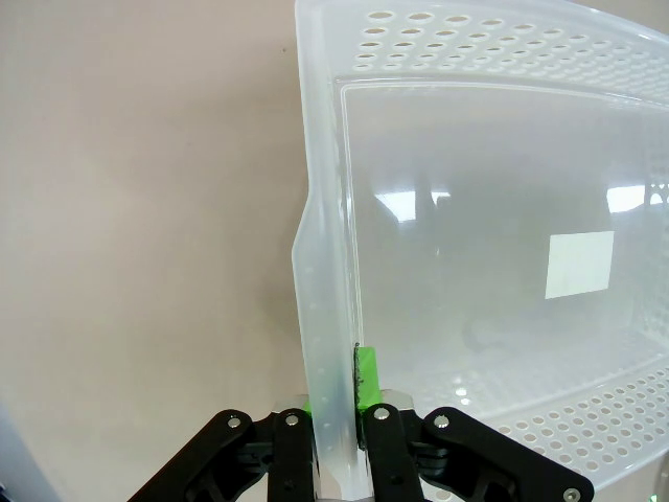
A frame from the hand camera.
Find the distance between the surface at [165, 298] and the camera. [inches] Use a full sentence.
The camera sees the surface at [165, 298] at a depth of 8.3 inches.
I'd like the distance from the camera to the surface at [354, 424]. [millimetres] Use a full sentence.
In camera coordinates, the surface at [354, 424] has a depth of 106 millimetres.
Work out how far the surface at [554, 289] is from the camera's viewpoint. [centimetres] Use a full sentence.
In camera coordinates, the surface at [554, 289] has a depth of 19.9 centimetres.
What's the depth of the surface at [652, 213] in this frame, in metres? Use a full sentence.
The surface at [652, 213] appears at a camera distance of 0.184 metres.
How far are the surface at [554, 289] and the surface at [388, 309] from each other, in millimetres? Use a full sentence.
distance from the surface at [554, 289] to the surface at [388, 309] is roughly 103 millimetres
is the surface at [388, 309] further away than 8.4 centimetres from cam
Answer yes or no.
Yes.
